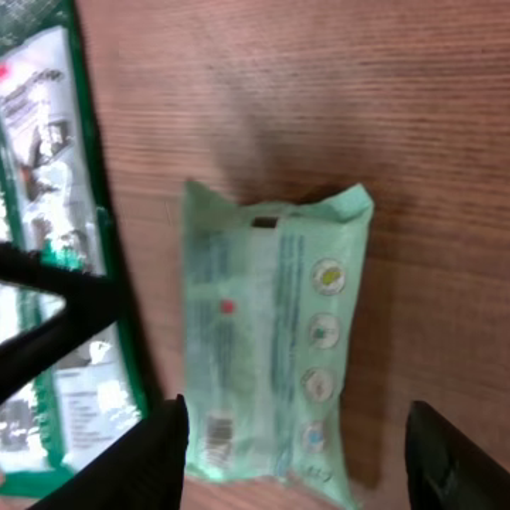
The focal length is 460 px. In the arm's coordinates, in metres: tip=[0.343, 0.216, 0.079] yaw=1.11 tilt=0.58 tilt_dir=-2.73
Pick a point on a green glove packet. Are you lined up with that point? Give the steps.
Green glove packet: at (274, 254)
Going straight down, the gripper lands at: (401, 331)
Gap right in the image ≈ -0.038 m
Gap up in the image ≈ 0.030 m
Image right, in the arm's axes = (cos(yaw), sin(yaw)) = (cos(1.11), sin(1.11)) = (0.445, 0.896)
Image up, in the arm's axes = (-sin(yaw), cos(yaw)) = (-0.896, 0.445)
Move = gap right · image right + gap up · image up = -0.038 · (0.445, 0.896) + 0.030 · (-0.896, 0.445) = (-0.044, -0.021) m
Target = tip + move = (0.343, 0.216) + (-0.044, -0.021) = (0.299, 0.195) m
Length of the move = √((-0.044)² + (-0.021)²) = 0.049 m
Lined up (within 0.02 m)? 0.049 ≥ 0.02, so no
